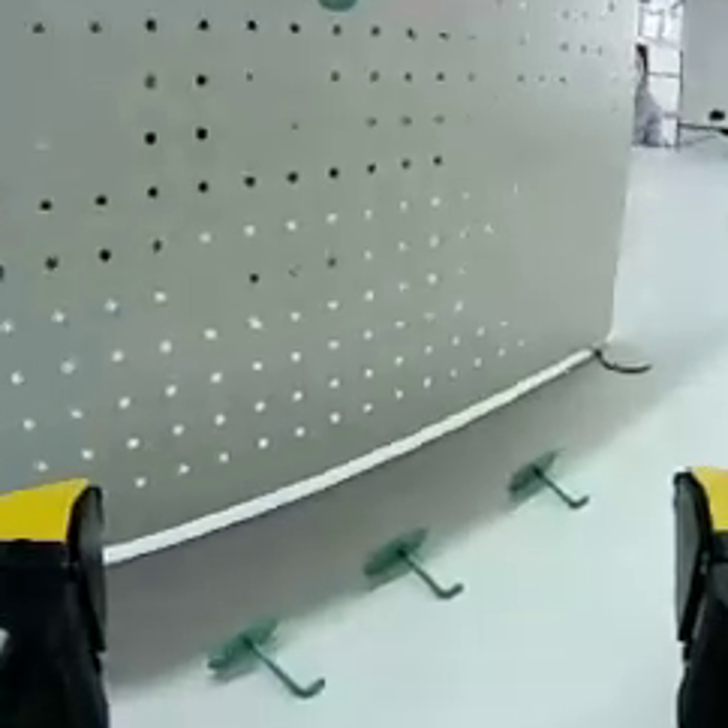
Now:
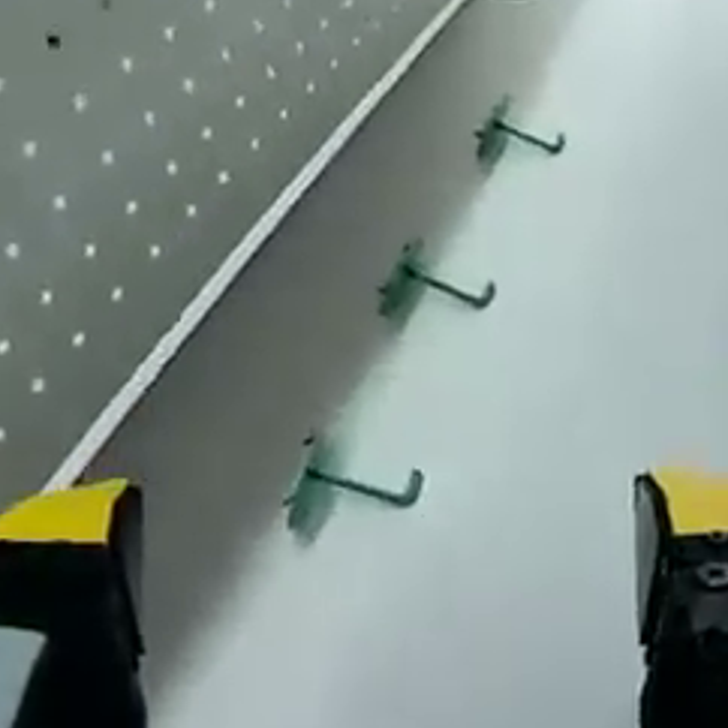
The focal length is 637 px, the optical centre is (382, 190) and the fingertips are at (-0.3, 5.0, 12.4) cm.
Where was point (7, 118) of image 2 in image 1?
[160, 319]
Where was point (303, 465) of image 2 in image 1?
[240, 634]
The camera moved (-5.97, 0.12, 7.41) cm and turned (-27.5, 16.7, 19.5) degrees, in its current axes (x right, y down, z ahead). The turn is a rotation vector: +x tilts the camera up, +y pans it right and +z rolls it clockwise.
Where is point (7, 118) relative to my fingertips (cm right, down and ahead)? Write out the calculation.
In image 1: (160, 319)
Lens distortion: too large to triangulate
Estimated depth ≈ 18.3 cm
Right of the camera ≈ -12.4 cm
Down from the camera ≈ -2.4 cm
From the fingertips = (right, down, depth) - fingertips = (-12.4, -2.4, 18.3) - (-0.3, 5.0, 12.4) = (-12.1, -7.4, 5.9) cm
Between the fingers? no
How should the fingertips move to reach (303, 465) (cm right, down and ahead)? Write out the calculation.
In image 1: (240, 634)
Lens distortion: too large to triangulate
Estimated depth ≈ 21.6 cm
Right of the camera ≈ -2.9 cm
Down from the camera ≈ 10.0 cm
From the fingertips = (right, down, depth) - fingertips = (-2.9, 10.0, 21.6) - (-0.3, 5.0, 12.4) = (-2.6, 5.0, 9.2) cm
Between the fingers? no
